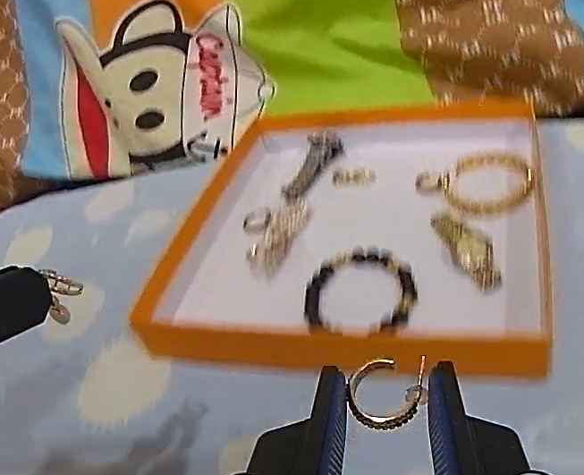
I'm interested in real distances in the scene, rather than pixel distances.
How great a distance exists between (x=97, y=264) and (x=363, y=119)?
0.708 feet

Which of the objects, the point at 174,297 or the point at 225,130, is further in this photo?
the point at 225,130

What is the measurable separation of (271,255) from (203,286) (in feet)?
0.148

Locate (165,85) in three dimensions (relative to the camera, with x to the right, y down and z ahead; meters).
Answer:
(-0.117, -0.135, 0.481)

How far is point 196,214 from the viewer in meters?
0.345

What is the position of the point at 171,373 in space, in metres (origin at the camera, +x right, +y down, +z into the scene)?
(-0.065, 0.071, 0.285)

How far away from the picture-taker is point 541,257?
25.1 centimetres

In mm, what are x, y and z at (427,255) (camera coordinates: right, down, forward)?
(75, 10, 300)

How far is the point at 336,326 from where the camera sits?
0.279 m

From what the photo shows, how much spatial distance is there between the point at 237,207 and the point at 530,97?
242mm

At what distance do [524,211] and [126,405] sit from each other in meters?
0.248

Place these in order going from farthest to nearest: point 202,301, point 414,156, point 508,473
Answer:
point 414,156
point 202,301
point 508,473

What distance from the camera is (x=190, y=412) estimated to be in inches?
10.32

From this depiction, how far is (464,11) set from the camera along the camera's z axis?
0.424 metres

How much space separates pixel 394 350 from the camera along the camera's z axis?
230 mm

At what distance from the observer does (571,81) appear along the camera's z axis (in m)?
0.367

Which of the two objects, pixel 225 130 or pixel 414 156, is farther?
pixel 225 130

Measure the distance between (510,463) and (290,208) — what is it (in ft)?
0.933

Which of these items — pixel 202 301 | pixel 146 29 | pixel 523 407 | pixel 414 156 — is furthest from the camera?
pixel 146 29

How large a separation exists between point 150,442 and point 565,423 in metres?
0.192

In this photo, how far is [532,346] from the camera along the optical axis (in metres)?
0.205

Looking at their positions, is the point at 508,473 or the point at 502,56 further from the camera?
the point at 502,56

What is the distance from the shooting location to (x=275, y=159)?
41.4 cm
